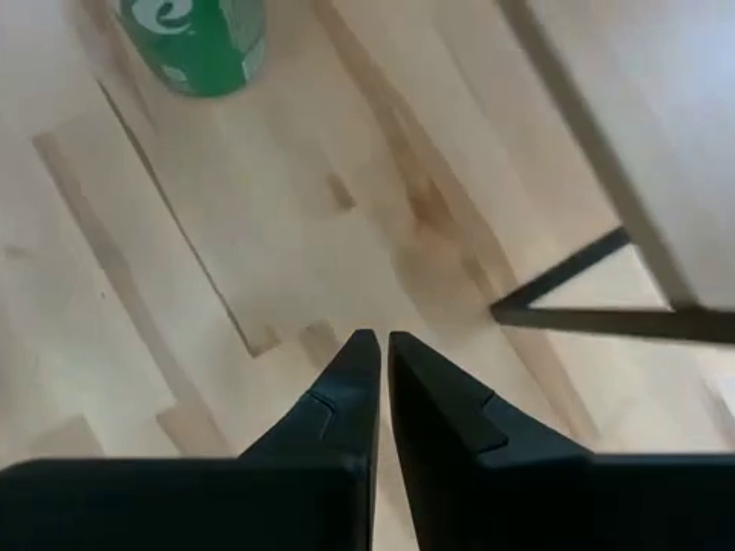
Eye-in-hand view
Which object lies further away from the lens, the point at (697, 412) or the point at (52, 155)?
The point at (697, 412)
Let me know the depth of the point at (14, 123). Round it.
Around 10 in
What's farther from the viewpoint: the point at (348, 216) or the point at (623, 95)?
The point at (348, 216)
If I'm looking through this camera, how far away is the point at (516, 95)? Round it.
Around 11 in
Guess how far the point at (274, 118) is from the lens. Round it.
Around 10 in
Between the point at (274, 118) and the point at (516, 95), how far is it? Round it.
Around 5 in
